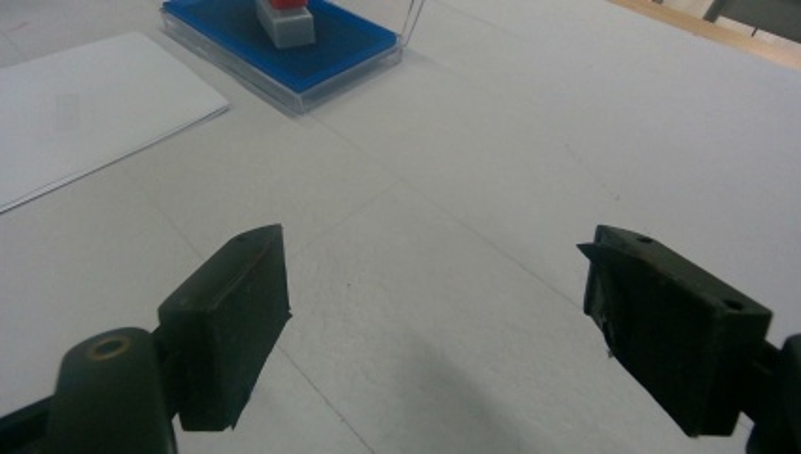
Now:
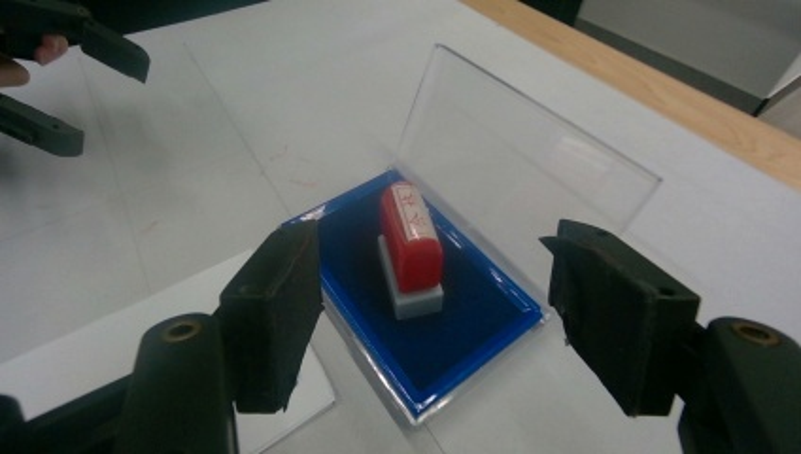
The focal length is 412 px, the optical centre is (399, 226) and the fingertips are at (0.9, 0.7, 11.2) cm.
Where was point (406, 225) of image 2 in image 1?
out of view
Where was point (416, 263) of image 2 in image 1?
out of view
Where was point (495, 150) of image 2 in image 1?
out of view
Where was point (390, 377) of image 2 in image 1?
[274, 76]
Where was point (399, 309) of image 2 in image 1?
[276, 32]
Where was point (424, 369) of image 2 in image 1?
[303, 70]
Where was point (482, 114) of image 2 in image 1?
out of view
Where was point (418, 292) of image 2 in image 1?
[289, 11]
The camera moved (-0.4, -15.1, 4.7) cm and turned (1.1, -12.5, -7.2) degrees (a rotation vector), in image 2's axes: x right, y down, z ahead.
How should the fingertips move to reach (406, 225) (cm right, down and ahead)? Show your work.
In image 1: out of view, so can't triangulate
Depth by eye ≈ 18.3 cm
Right of the camera = (x - centre x) × depth / focal length = (406 - 399) × 18.3 / 412 = 0.3 cm
Down from the camera = (y - centre y) × depth / focal length = (225 - 226) × 18.3 / 412 = 0.0 cm
Offset = (right, down, depth) - fingertips = (0.3, 0.0, 18.3) - (0.9, 0.7, 11.2) = (-0.6, -0.7, 7.1) cm
Would closing now pinch that exact spot? no
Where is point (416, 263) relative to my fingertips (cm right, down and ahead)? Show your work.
In image 1: out of view, so can't triangulate
Depth by eye ≈ 18.4 cm
Right of the camera = (x - centre x) × depth / focal length = (416 - 399) × 18.4 / 412 = 0.8 cm
Down from the camera = (y - centre y) × depth / focal length = (263 - 226) × 18.4 / 412 = 1.7 cm
Offset = (right, down, depth) - fingertips = (0.8, 1.7, 18.4) - (0.9, 0.7, 11.2) = (-0.1, 1.0, 7.2) cm
Would closing now pinch that exact spot? no
